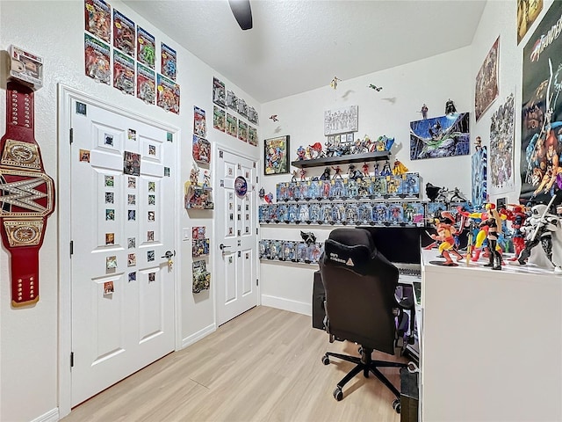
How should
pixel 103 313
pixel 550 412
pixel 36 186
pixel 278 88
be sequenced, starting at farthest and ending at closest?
pixel 278 88 > pixel 103 313 > pixel 36 186 > pixel 550 412

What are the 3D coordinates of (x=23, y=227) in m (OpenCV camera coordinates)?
(-1.52, 0.10, 1.44)

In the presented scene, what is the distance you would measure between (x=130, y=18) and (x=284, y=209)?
242cm

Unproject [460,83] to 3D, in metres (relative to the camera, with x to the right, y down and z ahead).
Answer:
(1.81, -1.28, 2.47)

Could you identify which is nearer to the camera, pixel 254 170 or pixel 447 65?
pixel 447 65

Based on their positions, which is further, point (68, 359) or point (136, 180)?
point (136, 180)

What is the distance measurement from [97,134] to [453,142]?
3184 mm

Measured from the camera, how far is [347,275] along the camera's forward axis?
5.65 feet

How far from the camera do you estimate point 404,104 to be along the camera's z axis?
2740 mm

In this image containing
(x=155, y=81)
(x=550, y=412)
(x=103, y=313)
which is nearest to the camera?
(x=550, y=412)

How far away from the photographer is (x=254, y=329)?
2.83 meters

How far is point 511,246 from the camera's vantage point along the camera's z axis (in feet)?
4.09

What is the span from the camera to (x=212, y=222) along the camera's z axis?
2807 mm

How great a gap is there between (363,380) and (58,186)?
2616 mm

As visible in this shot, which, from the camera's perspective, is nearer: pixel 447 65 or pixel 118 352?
pixel 118 352

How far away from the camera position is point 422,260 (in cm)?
106

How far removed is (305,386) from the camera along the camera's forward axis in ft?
6.18

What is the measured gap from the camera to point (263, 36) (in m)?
2.26

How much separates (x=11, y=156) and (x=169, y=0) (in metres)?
1.57

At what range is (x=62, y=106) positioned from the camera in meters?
1.62

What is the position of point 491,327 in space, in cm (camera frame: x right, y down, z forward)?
(71, 39, 82)

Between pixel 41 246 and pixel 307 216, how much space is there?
8.12 ft

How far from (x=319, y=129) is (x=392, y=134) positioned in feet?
2.98
